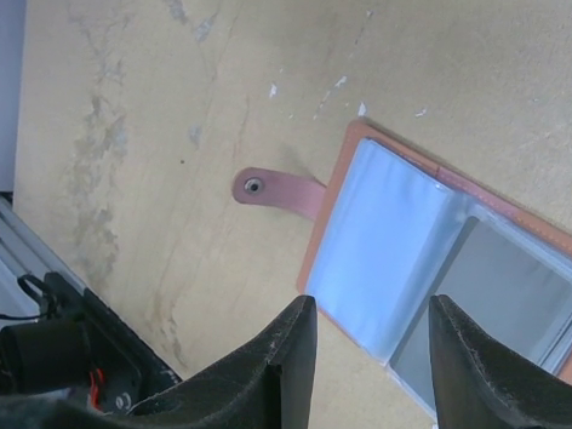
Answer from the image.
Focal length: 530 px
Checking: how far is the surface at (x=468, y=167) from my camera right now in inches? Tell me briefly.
8.9 in.

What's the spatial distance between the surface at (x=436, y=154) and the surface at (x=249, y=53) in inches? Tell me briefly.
Roughly 6.0 in in a straight line.

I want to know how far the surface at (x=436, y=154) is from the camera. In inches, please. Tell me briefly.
Looks like 9.4 in.

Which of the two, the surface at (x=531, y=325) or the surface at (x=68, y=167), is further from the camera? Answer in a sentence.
It's the surface at (x=68, y=167).

